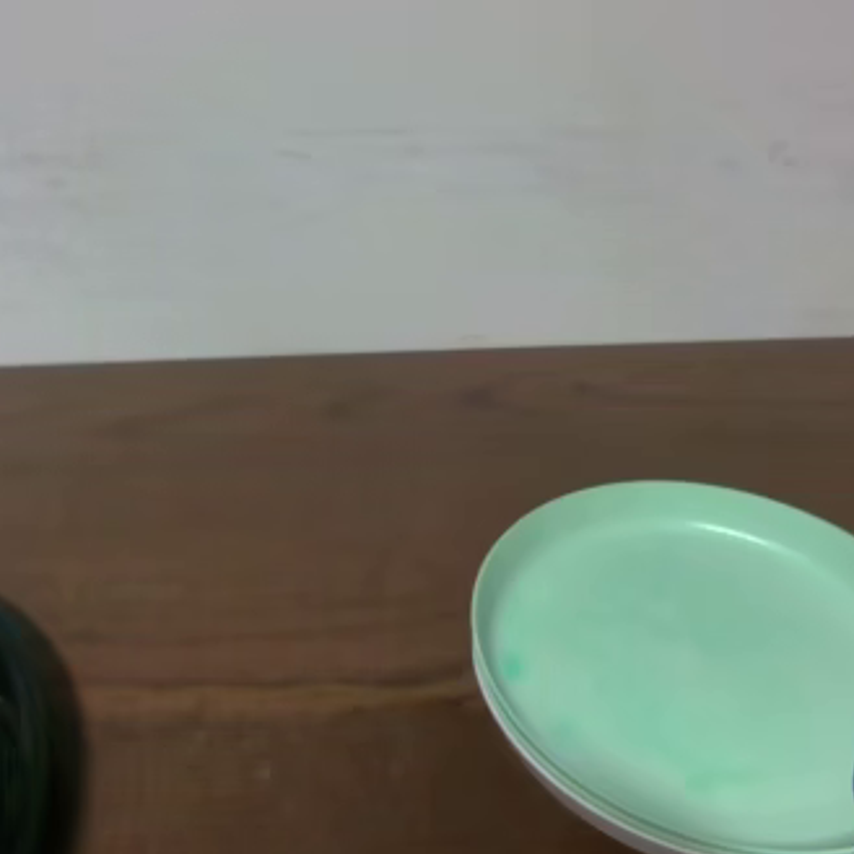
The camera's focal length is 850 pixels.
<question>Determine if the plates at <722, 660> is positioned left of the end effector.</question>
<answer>Nope</answer>
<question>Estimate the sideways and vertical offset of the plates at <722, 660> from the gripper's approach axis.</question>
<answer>116 mm to the right and 139 mm down</answer>
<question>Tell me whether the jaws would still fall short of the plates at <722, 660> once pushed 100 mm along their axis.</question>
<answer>Yep</answer>
